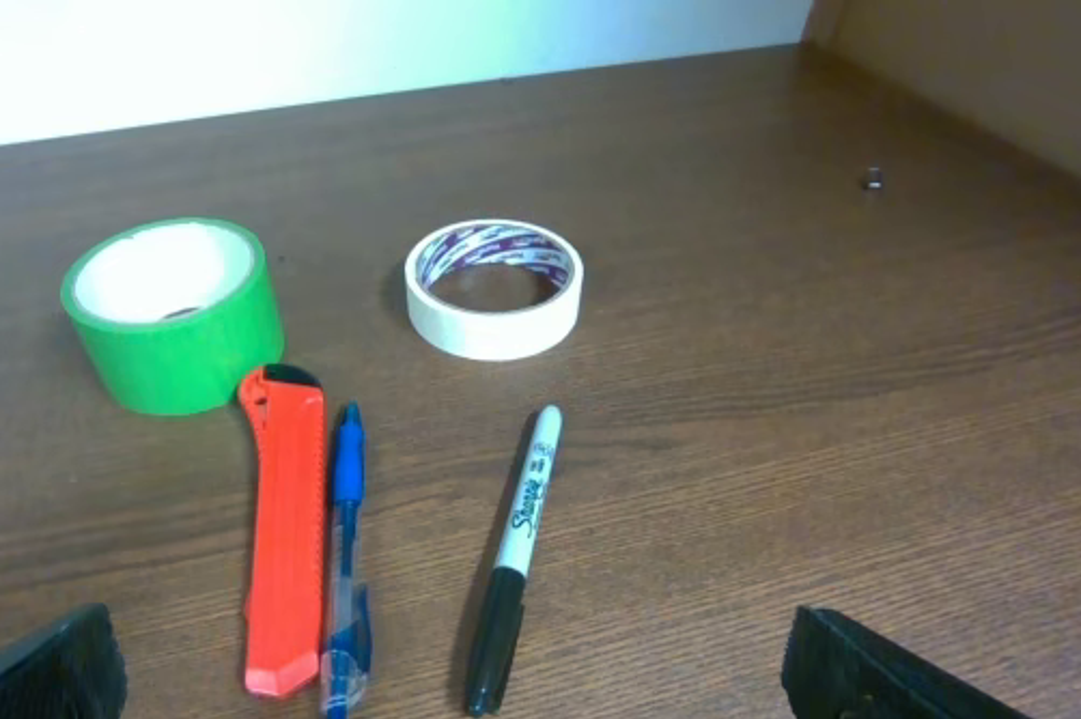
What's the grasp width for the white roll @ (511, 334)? 8.5cm
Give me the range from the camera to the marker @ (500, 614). 23.7cm
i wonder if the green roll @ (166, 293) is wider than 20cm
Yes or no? no
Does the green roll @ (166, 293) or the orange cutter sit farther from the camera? the green roll
